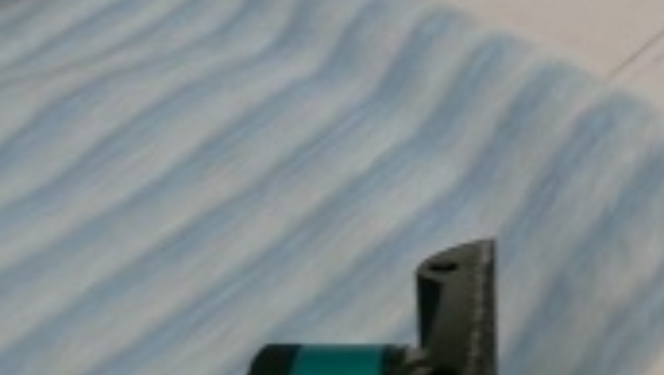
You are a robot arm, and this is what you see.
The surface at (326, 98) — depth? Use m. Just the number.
0.222
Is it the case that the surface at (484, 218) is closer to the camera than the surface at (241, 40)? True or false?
true
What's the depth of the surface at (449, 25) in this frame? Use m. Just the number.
0.223
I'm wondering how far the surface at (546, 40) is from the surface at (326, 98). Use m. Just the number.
0.059
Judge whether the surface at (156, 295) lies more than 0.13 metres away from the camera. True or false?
true
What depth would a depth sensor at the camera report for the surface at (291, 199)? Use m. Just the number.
0.199
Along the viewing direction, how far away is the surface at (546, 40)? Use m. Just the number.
0.218
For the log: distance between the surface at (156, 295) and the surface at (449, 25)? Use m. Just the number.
0.101
